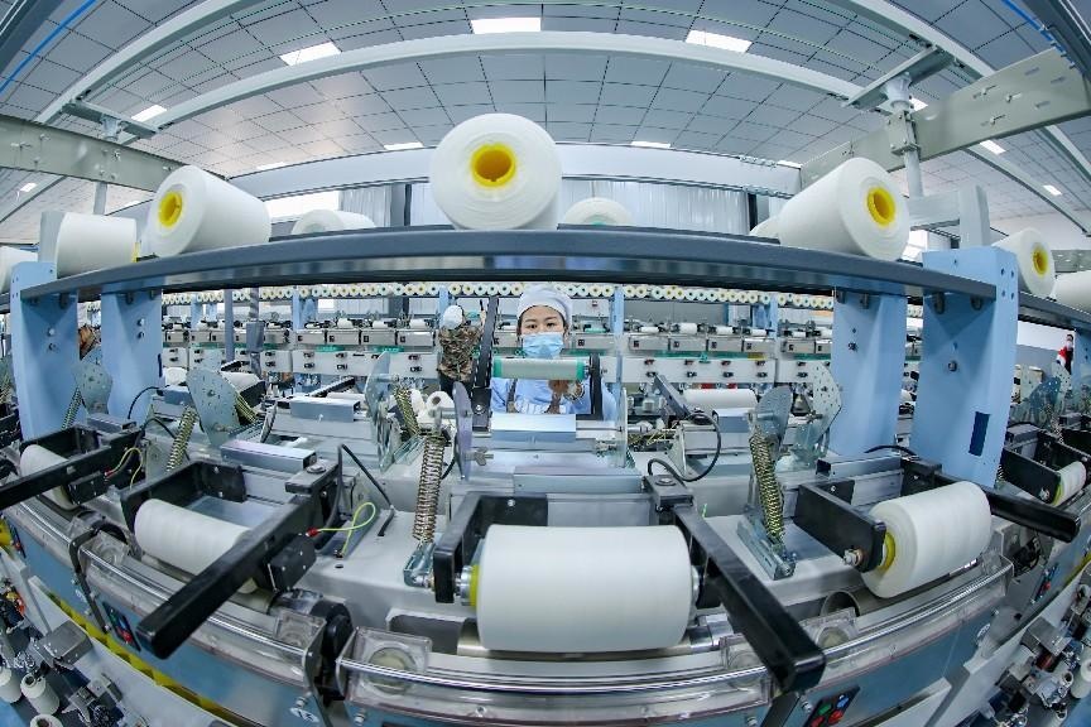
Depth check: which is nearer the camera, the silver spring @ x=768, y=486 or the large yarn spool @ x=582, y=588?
the large yarn spool
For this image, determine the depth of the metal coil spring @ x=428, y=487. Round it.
43 centimetres
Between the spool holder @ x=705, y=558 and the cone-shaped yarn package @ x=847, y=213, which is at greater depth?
the cone-shaped yarn package
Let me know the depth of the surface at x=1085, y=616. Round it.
72 centimetres
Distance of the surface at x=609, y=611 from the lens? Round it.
32 centimetres
